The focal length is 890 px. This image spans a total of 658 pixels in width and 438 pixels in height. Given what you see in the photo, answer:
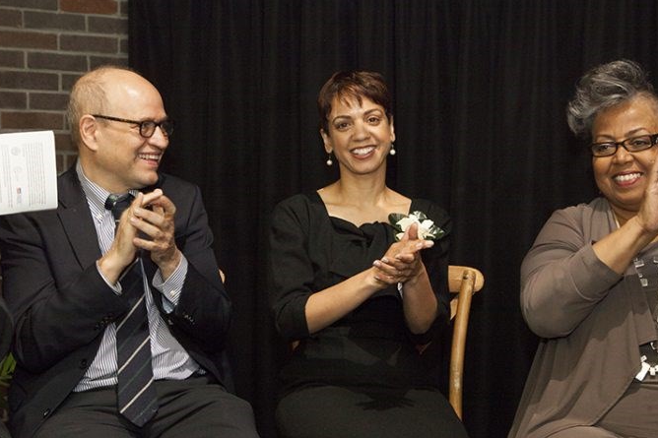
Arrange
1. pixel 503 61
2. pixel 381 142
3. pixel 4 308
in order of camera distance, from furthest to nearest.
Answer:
pixel 503 61 > pixel 381 142 > pixel 4 308

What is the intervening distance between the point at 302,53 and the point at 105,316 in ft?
4.57

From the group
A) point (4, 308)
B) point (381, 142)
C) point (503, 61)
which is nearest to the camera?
point (4, 308)

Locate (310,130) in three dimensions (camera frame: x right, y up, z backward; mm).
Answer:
(-66, 323, -3236)

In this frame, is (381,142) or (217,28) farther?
(217,28)

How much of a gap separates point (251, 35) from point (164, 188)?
0.95 metres

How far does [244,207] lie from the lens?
11.0 feet

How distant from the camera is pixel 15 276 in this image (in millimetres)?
2329

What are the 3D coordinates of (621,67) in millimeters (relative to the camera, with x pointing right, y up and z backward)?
(861, 447, -2614)

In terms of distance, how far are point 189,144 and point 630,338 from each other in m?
1.76

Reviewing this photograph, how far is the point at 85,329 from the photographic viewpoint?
7.25 ft

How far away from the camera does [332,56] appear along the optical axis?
3236 mm

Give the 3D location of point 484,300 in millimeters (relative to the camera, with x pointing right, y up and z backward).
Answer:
(564, -297, -3225)

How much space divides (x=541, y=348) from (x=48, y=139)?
4.83 ft

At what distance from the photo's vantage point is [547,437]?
2.30 metres

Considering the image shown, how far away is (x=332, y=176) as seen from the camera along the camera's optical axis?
3.28 metres

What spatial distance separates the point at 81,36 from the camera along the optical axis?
345 centimetres

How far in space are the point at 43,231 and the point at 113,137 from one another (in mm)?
323

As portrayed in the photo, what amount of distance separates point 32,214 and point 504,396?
5.98 feet

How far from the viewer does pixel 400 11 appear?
3.18 m

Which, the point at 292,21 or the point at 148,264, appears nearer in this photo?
the point at 148,264

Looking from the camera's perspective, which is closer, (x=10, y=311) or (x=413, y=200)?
(x=10, y=311)

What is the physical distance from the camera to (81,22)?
3.44 metres
